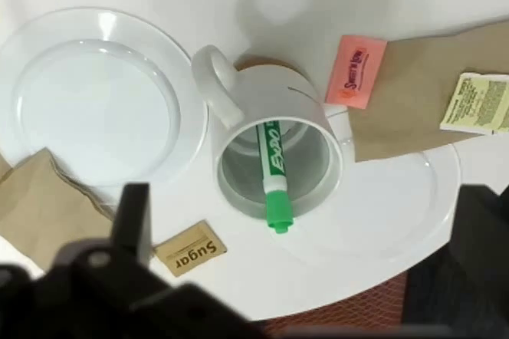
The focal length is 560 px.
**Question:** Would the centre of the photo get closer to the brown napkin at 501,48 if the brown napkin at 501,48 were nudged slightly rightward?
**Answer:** no

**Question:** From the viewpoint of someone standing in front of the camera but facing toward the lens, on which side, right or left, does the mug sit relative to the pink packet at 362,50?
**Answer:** right

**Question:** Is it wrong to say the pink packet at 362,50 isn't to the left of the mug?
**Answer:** no

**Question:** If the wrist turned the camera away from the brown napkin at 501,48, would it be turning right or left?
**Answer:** left

